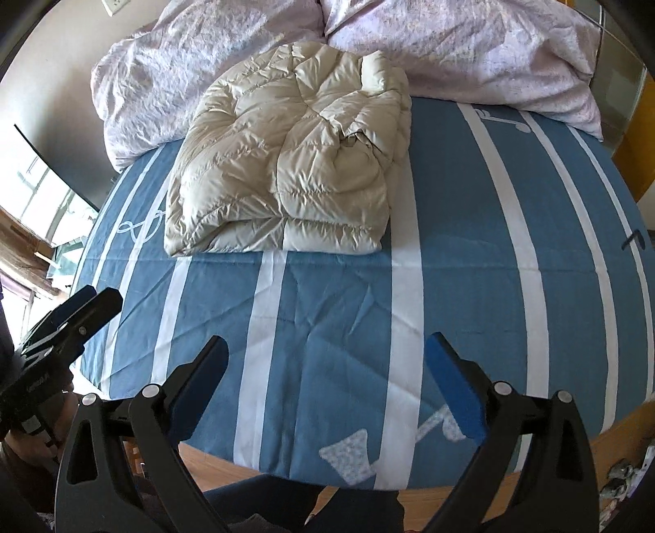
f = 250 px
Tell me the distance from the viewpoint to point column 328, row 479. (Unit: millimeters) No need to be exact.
146
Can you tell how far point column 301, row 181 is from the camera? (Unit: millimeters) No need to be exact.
182
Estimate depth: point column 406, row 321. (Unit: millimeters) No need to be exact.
193
